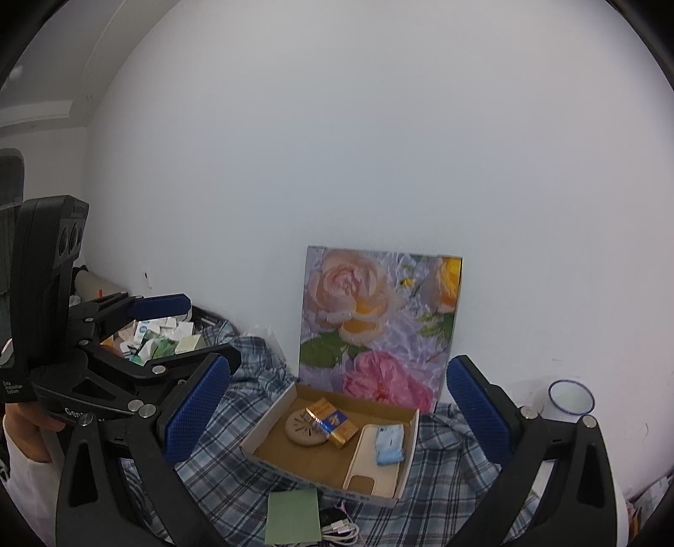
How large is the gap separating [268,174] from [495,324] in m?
0.551

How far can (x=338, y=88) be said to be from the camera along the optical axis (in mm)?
412

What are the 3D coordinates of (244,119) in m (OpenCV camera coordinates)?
(-0.227, -0.398, 0.517)

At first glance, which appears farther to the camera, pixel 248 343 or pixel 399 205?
pixel 248 343

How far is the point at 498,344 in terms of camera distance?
0.401 meters

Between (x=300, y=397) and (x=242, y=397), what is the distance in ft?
0.375

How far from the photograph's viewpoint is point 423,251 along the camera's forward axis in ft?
1.393

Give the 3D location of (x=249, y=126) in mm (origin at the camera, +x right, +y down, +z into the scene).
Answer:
(-212, -374, 517)

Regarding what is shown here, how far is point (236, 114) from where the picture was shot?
20.67 inches

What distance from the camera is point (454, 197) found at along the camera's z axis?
1.255ft

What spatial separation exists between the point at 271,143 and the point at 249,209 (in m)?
0.163

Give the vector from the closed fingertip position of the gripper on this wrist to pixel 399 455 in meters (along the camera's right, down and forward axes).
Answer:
(0.087, 0.209, 0.168)

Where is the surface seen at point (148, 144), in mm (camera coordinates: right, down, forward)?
(-755, -547, 723)

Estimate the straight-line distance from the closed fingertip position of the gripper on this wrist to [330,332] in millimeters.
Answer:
365

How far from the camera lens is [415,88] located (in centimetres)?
35.6

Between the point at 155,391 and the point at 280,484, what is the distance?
0.314 metres

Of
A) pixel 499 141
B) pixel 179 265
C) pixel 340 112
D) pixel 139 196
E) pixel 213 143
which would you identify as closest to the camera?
pixel 499 141

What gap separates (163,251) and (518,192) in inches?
40.53

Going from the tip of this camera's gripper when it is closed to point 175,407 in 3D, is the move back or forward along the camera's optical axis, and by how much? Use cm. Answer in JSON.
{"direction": "back", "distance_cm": 6.6}

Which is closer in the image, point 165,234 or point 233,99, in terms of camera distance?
point 233,99

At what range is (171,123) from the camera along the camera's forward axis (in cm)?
63.9

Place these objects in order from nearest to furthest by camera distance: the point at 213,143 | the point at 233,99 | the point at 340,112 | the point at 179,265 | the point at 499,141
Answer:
the point at 499,141 → the point at 340,112 → the point at 233,99 → the point at 213,143 → the point at 179,265

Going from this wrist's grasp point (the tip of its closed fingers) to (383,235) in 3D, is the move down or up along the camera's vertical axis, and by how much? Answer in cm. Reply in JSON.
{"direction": "up", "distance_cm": 11.8}

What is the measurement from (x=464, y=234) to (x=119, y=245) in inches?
59.71

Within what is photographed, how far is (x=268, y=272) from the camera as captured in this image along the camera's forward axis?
1.905 ft

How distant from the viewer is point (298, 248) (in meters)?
0.531
